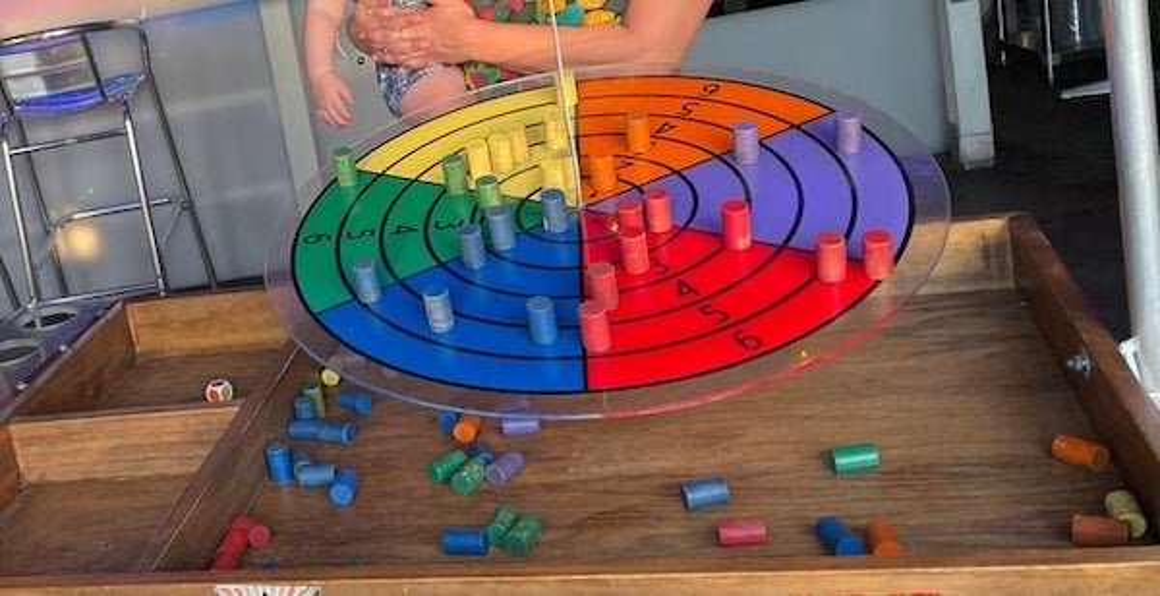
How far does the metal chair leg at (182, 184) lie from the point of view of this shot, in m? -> 3.701 m
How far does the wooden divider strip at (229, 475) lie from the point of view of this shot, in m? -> 1.798 m
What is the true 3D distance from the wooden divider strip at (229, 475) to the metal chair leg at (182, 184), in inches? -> 78.0 in
